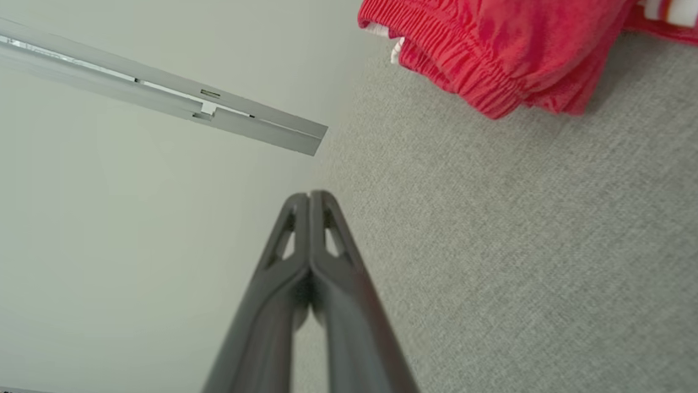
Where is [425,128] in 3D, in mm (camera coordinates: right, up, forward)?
(48, 44, 274)

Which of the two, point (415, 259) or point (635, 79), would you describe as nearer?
point (635, 79)

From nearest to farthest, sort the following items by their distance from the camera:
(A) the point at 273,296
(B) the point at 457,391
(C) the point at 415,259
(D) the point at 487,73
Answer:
(A) the point at 273,296 < (D) the point at 487,73 < (B) the point at 457,391 < (C) the point at 415,259

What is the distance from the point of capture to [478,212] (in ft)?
0.715

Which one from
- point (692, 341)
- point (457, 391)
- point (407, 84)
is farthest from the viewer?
point (407, 84)

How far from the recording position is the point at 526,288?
0.616 ft

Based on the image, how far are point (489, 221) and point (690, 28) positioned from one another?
4.13 inches

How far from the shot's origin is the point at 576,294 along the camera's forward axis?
0.169 metres

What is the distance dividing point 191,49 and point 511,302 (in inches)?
26.13

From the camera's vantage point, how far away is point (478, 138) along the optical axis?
0.230m

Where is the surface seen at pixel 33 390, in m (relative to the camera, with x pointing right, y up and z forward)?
(-0.923, -0.573, 1.128)

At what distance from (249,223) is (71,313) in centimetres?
53.5

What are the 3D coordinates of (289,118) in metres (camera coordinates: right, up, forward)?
(-0.115, 0.150, 0.795)

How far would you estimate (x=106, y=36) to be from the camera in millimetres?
636

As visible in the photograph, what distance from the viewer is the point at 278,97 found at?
763 millimetres

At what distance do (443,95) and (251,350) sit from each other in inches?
9.12

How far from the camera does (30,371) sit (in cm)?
108.2

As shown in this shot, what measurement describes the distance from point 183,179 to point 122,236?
0.691 feet

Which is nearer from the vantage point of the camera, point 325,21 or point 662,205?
point 662,205

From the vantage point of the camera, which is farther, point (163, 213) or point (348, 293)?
point (163, 213)

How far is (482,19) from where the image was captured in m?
0.157

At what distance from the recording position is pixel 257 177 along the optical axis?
0.859 metres

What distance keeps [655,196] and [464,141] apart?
9.9 centimetres
